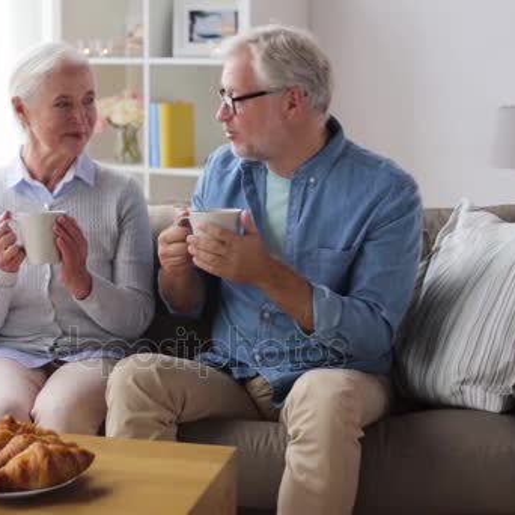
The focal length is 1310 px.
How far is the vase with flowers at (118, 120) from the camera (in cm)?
453.1
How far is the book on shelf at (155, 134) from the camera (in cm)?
443.4
